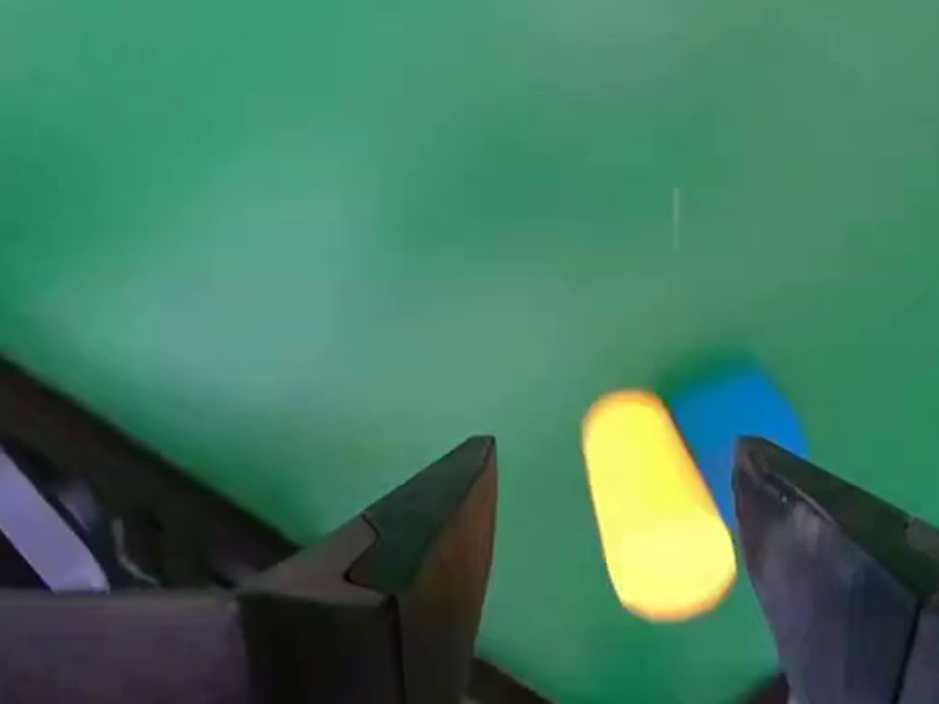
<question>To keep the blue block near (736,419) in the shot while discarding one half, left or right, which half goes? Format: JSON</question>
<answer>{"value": "left"}</answer>
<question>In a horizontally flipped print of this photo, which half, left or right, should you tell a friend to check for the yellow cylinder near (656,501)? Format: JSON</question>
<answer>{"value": "left"}</answer>
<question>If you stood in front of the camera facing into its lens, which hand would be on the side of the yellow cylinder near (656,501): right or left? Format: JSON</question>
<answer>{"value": "left"}</answer>
